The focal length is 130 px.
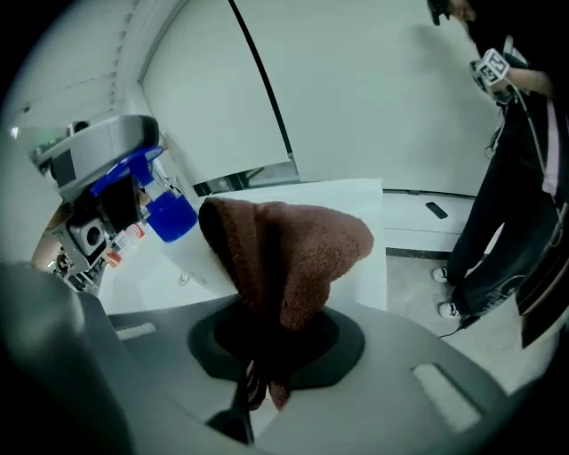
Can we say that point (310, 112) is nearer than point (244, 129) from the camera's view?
Yes

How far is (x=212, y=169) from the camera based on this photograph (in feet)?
4.245

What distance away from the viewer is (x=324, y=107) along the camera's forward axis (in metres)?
0.576

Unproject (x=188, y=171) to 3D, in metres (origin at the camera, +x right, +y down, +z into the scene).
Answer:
(-1.303, -0.712, 1.518)

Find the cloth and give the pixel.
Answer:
[293,253]

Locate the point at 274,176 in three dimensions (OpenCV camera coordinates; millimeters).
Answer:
(-82, -381, 1043)

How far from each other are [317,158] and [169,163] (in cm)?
204.3

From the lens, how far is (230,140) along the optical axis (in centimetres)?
96.8

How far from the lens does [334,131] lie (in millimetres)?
648

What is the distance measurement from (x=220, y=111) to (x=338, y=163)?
38.27 inches

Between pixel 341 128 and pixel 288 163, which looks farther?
pixel 288 163

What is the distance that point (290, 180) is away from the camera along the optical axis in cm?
99.9

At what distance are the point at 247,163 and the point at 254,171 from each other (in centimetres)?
9.1

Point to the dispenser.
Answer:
(171,216)

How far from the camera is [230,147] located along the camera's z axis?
1.012m

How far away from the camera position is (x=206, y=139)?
1.049 m

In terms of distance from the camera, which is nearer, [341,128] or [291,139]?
[341,128]

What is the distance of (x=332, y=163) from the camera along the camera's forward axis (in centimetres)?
78.6

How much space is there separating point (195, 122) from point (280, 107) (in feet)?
3.006
